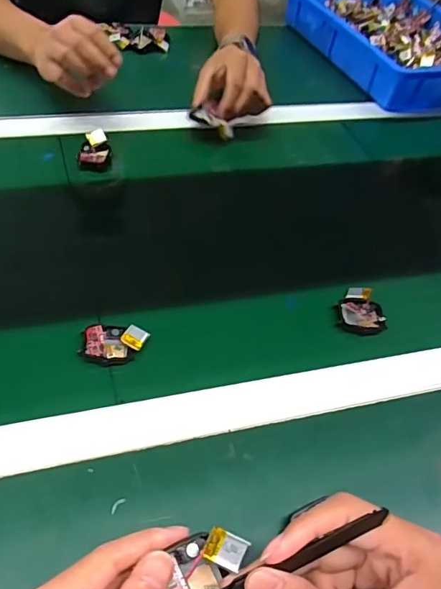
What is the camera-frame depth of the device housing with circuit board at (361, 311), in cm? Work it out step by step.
Edge pixels: (337, 317), (386, 317)
Real size across the view ≈ 4.9 cm
Size in pixels = 386 − 337 = 49 px
Focal length ≈ 470 px
Depth = focal length × real size ÷ size in pixels = 470 × 4.9 ÷ 49 = 47.0 cm
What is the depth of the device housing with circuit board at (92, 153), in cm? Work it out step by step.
Edge pixels: (97, 128), (97, 172)
Real size across the view ≈ 5.4 cm
Size in pixels = 172 − 128 = 44 px
Depth = focal length × real size ÷ size in pixels = 470 × 5.4 ÷ 44 = 57.7 cm
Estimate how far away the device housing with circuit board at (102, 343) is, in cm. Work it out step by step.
Edge pixels: (78, 351), (133, 351)
Real size across the view ≈ 4.9 cm
Size in pixels = 133 − 78 = 55 px
Depth = focal length × real size ÷ size in pixels = 470 × 4.9 ÷ 55 = 41.9 cm
